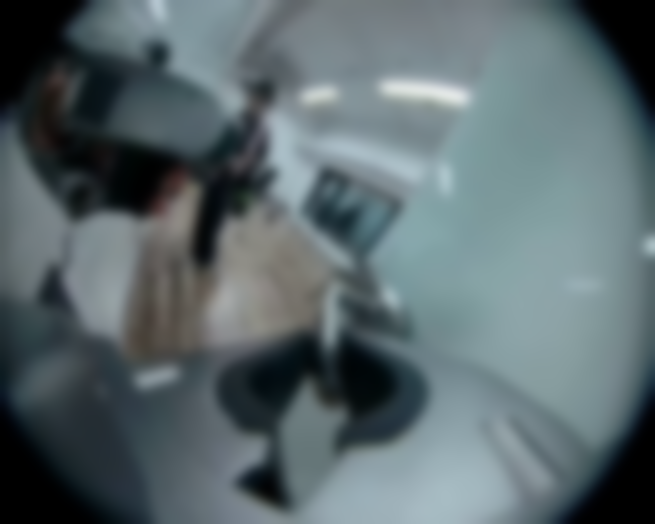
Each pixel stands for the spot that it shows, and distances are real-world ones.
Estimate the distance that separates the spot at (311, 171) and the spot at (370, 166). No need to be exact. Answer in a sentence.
The distance of the spot at (311, 171) from the spot at (370, 166) is about 1.8m.
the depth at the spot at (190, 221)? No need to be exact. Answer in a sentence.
The camera is separated from the spot at (190, 221) by 1.4m.
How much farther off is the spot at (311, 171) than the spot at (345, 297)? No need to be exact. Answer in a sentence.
How much farther the spot at (311, 171) is than the spot at (345, 297) from the camera: 3.4m.
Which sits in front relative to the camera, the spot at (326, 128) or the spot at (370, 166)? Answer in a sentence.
The spot at (326, 128) and the spot at (370, 166) differ in depth, and the closer of them is the spot at (370, 166).
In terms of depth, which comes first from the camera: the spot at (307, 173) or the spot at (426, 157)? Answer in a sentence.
Looking at the spot at (307, 173) and the spot at (426, 157), what sits nearer the lens is the spot at (426, 157).
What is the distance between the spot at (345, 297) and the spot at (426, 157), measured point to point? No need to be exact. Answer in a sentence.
The spot at (345, 297) and the spot at (426, 157) are 2.9m apart.
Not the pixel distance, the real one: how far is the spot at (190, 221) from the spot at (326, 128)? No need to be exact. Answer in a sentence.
In the real scene, the spot at (190, 221) and the spot at (326, 128) are separated by 3.7m, point to point.
